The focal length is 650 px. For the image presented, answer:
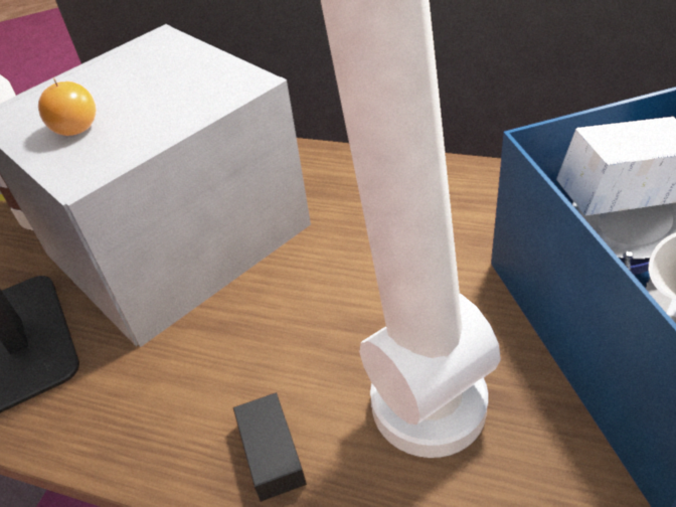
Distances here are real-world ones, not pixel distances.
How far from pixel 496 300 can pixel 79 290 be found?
600 millimetres

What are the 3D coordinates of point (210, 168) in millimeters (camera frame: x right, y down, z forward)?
(-160, -107, 809)

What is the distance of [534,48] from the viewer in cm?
120.8

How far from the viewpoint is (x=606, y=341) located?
2.159 feet

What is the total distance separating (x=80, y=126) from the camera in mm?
767

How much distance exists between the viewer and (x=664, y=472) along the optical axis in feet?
2.025

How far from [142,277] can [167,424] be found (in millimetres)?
184

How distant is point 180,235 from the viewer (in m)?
0.825

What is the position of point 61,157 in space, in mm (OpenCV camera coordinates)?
(-327, -114, 757)

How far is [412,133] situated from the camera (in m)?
0.496

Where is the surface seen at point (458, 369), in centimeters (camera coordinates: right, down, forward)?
(11.9, 11.5, 64.8)

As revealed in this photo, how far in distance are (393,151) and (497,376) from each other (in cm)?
38.9

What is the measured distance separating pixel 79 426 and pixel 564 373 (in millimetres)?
588

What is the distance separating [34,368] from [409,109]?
634 mm

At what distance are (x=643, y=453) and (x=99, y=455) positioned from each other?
0.592 m

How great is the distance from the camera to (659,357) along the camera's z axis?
1.887ft

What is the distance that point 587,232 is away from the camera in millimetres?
636

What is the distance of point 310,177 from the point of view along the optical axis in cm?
109.2
